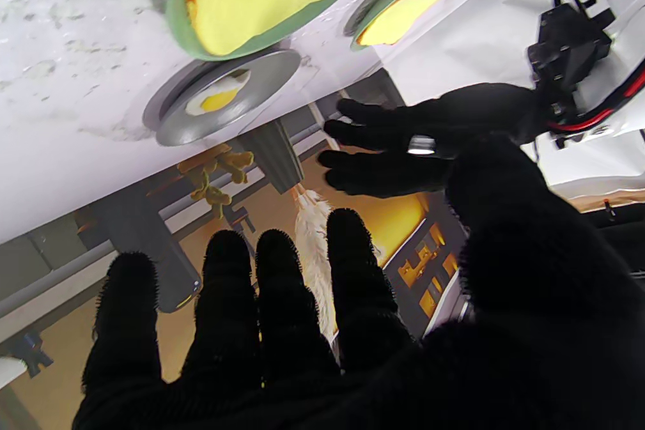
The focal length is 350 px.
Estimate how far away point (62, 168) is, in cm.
33.4
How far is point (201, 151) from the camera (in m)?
0.63
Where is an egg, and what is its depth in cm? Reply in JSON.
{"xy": [217, 95], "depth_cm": 36.2}
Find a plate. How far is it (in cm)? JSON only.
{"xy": [174, 121], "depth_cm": 34.1}
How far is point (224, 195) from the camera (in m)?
0.69
